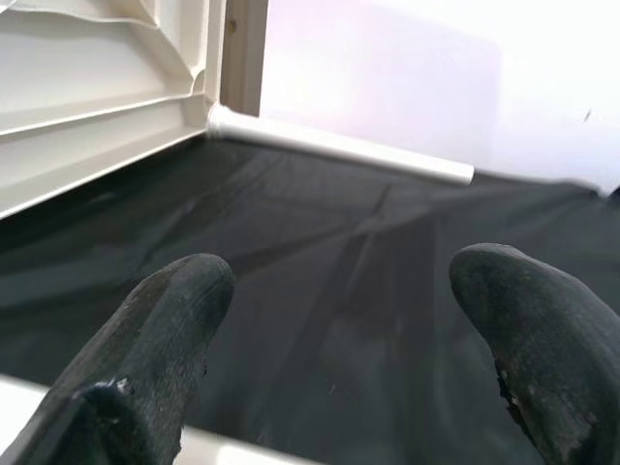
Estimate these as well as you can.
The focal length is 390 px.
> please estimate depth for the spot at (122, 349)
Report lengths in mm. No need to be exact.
The camera sees the spot at (122, 349) at a depth of 61 mm.
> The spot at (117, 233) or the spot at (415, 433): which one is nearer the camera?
From the camera's viewpoint, the closer of the spot at (117, 233) and the spot at (415, 433) is the spot at (415, 433).
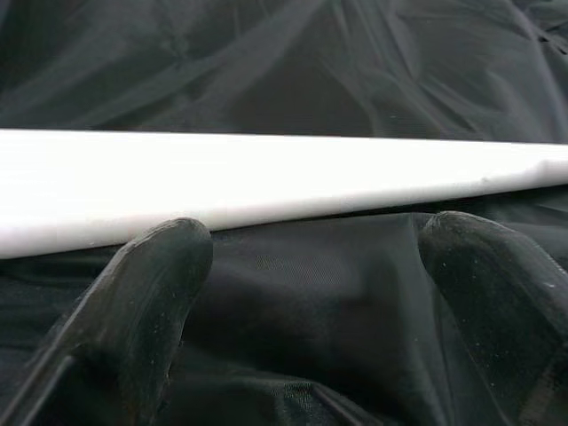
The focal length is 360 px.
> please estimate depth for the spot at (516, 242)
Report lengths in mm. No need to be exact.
The camera sees the spot at (516, 242) at a depth of 70 mm.
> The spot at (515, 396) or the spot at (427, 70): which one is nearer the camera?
From the camera's viewpoint, the closer of the spot at (515, 396) and the spot at (427, 70) is the spot at (515, 396).
